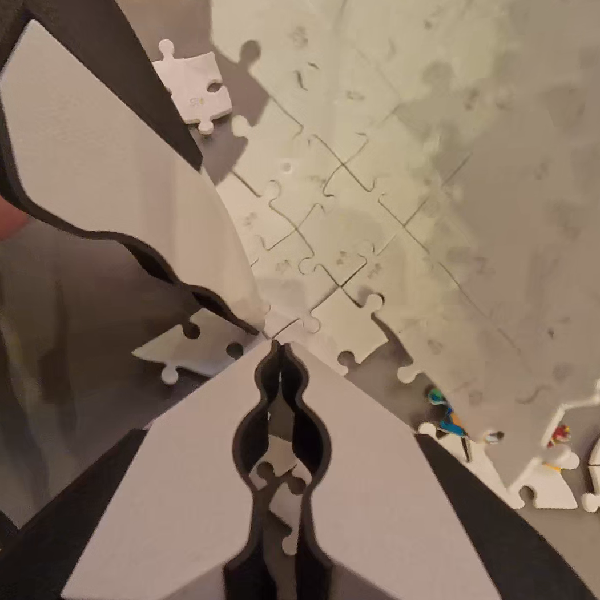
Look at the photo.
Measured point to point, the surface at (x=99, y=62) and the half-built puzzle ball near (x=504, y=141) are 9.3 centimeters apart.
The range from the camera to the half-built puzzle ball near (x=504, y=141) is 12.5 centimeters.
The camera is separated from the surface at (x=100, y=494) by 7.4 centimeters.
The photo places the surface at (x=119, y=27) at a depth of 9.6 centimeters.
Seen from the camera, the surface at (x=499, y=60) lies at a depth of 11.5 centimeters.
